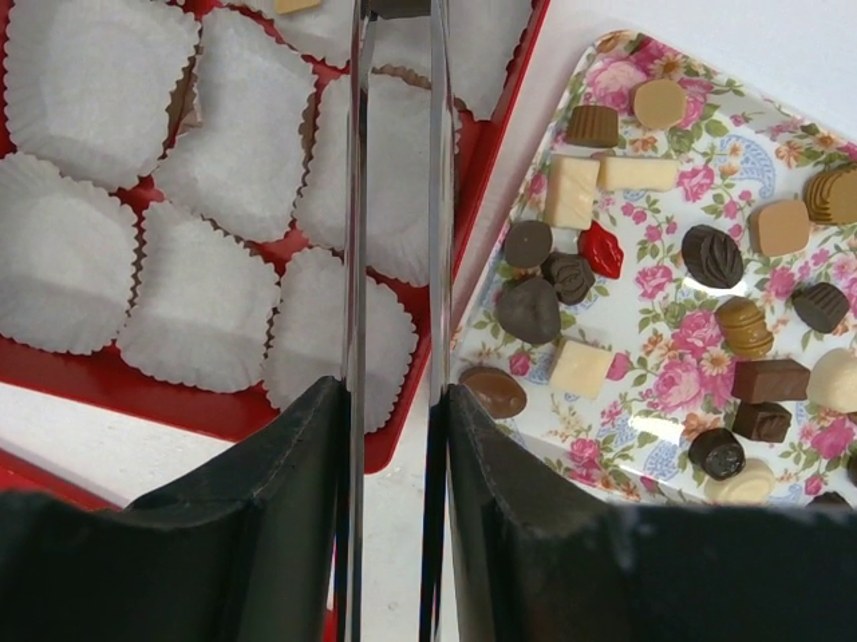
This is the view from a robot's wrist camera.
### How wide does the cream square located at x=581, y=367 measure (mm)?
About 28 millimetres.

### What is the depth value of the cream square located at x=581, y=367 (mm)?
About 296 millimetres.

